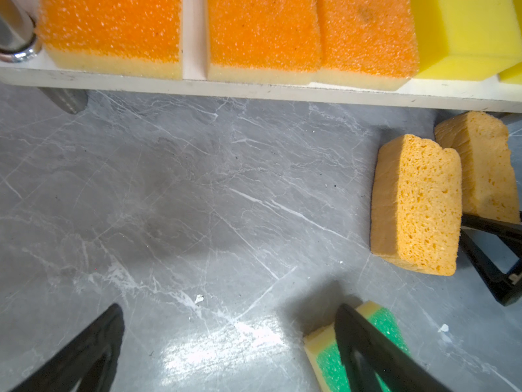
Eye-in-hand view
**Question:** How far does the orange-topped sponge seen at <121, 37> sit to either side of the jaws in inches?
**Answer:** 2.2 inches to the left

**Question:** Does the green-topped sponge seen at <319, 345> appear on the right-hand side relative to the gripper?
**Answer:** Yes

**Question:** How far is the orange sponge seen at <263, 36> laterally from where the fingertips are in inches?
**Answer:** 0.8 inches to the right

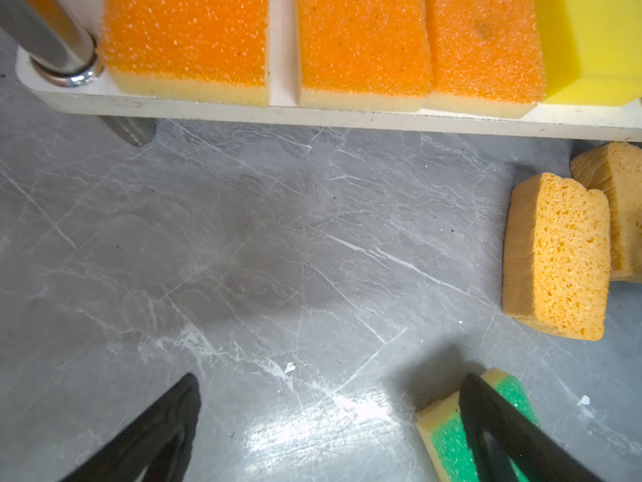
**Question:** How far does the orange-topped sponge seen at <186, 49> sit to either side of the jaws in inches?
**Answer:** 2.4 inches to the left

**Question:** Does the orange sponge seen at <483, 34> appear on the right-hand side relative to the gripper?
**Answer:** Yes

**Question:** How far is the green-topped sponge seen at <438, 420> laterally from where the fingertips are in inches?
**Answer:** 2.7 inches to the right

